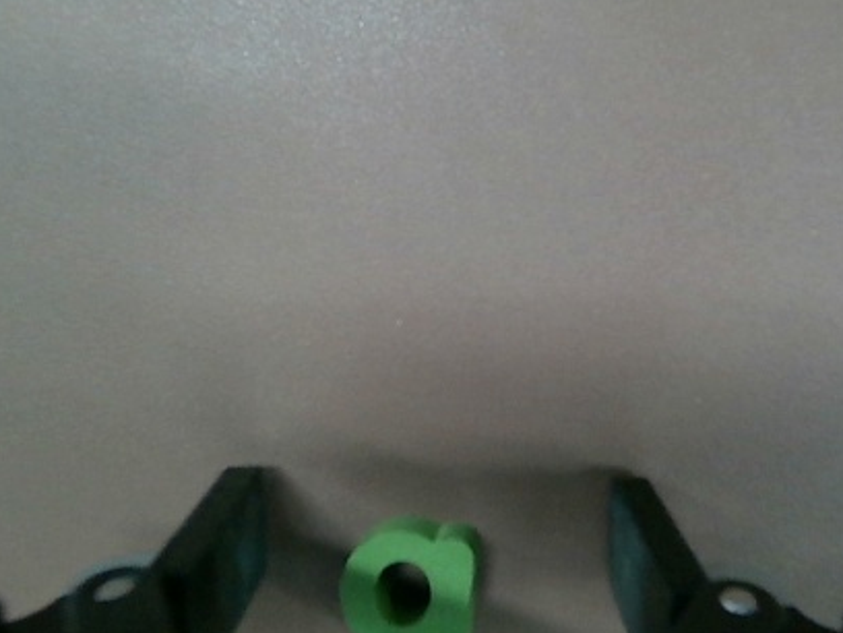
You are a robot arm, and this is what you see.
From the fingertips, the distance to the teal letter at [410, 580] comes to 1.6 cm.
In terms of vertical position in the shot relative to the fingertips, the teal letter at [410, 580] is further down.
